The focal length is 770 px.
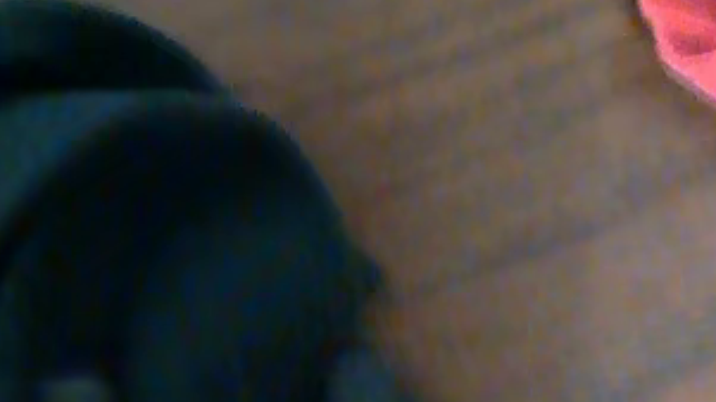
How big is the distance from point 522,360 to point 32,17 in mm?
74

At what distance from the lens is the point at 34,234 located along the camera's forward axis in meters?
0.081

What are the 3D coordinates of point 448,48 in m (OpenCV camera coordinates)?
(0.011, -0.020, 0.101)

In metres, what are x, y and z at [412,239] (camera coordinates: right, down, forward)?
(0.006, 0.005, 0.102)

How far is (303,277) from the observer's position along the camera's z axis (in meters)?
0.094

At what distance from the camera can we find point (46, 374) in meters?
0.081

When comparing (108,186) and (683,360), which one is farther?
(683,360)

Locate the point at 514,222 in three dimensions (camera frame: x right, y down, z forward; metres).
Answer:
(0.019, 0.002, 0.103)

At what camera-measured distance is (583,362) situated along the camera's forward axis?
10.5 cm

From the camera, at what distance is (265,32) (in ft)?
0.324

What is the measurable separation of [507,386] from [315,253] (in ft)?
0.100

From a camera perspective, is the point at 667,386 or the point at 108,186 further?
the point at 667,386

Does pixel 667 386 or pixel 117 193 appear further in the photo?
pixel 667 386

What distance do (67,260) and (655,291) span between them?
0.234 ft

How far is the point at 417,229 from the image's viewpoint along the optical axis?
102 millimetres

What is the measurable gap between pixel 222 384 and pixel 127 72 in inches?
1.55

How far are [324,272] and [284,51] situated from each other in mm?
29

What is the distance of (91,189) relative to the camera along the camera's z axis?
8.2 cm

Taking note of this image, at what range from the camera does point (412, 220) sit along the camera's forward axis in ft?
0.335

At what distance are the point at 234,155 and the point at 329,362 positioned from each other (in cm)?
2.7

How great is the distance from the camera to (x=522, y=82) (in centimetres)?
10.2
